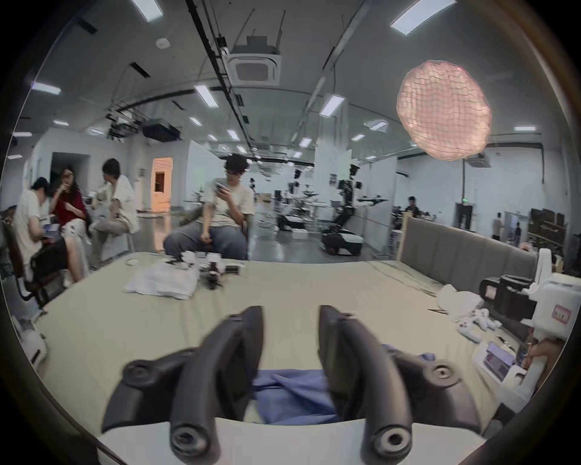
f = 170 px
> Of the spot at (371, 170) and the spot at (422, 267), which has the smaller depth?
The spot at (422, 267).
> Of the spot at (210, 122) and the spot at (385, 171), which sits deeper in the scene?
The spot at (210, 122).
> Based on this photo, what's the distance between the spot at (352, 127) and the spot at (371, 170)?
436 cm.
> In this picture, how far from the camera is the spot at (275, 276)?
85 cm.
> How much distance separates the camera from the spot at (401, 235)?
116 cm.
